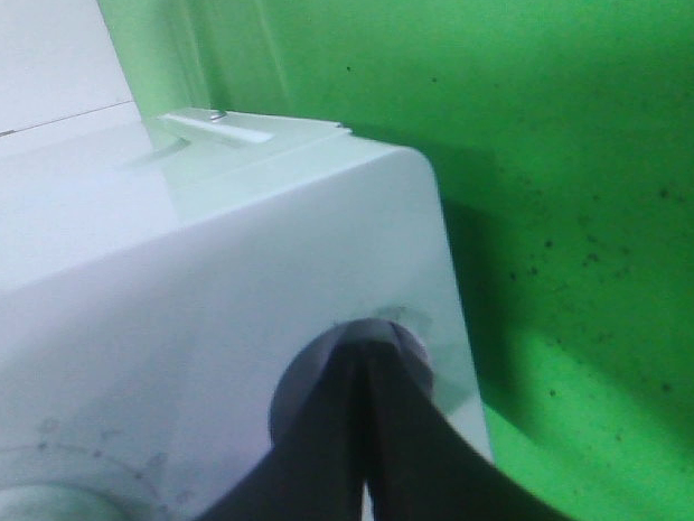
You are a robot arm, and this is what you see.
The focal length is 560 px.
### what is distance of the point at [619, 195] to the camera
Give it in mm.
About 91mm

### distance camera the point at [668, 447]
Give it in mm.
About 102mm

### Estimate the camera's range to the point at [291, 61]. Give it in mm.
About 199mm

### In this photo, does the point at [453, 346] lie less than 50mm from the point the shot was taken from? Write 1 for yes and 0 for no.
0

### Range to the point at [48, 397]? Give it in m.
About 0.087m

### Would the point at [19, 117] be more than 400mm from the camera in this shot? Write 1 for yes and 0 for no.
1

